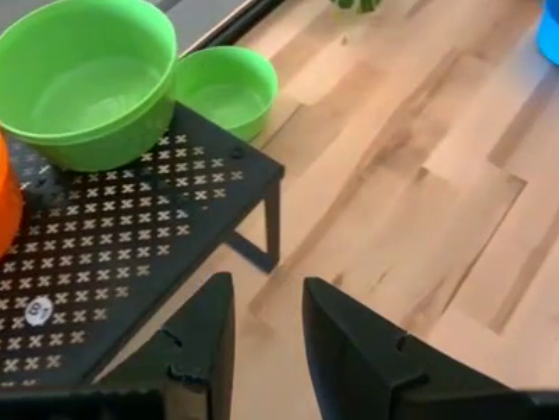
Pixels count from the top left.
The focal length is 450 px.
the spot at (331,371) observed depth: 8.5 centimeters
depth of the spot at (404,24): 57.7 centimeters
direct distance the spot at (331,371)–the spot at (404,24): 57.4 centimeters
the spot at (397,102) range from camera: 51.1 centimeters
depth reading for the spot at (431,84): 52.4 centimeters
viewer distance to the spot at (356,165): 46.8 centimeters
